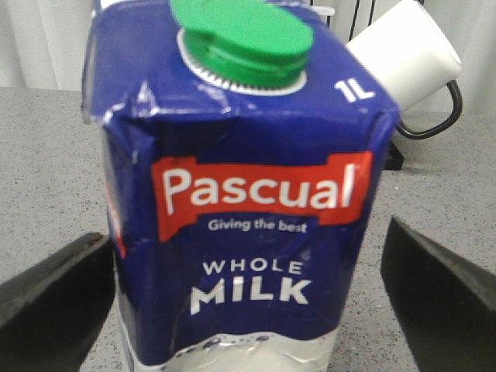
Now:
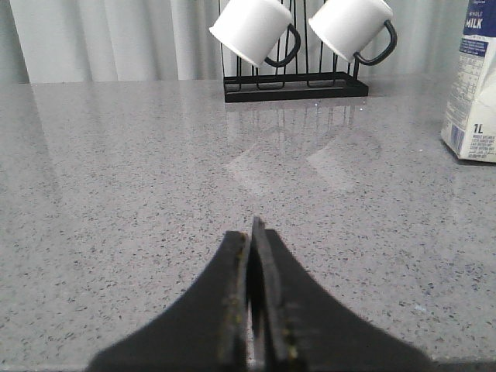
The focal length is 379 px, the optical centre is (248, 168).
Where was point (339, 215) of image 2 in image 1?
out of view
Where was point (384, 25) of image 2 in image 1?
[444, 86]
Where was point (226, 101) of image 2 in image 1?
hidden
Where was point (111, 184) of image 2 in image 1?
out of view
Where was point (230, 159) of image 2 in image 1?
out of view
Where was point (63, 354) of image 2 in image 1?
out of view
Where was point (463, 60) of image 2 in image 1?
out of view
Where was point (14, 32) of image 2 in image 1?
out of view
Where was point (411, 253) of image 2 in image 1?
out of view
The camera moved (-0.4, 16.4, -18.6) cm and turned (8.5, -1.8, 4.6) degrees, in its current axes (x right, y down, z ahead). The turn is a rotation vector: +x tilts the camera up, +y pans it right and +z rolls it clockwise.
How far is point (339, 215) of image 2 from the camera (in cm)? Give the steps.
Match in image 1: out of view, so can't triangulate
Estimated depth ≈ 28.6 cm
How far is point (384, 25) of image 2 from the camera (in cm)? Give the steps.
Match in image 1: (444, 86)
Lens distortion: small
Without the rotation = (444, 86) rotated by (-8.5, 1.8, -4.6) degrees = (449, 127)
Disparity in y = 127 - 25 = 102 px
Pixels from centre = 127 - 168 = -41 px
Depth = (focal length × move down - pixels from centre × move ahead) / disparity = (379 × 16.4 - (-41) × (-18.6)) / 102 = (6215.6 - 762.6) / 102 = 5453 / 102 = 53.5 cm
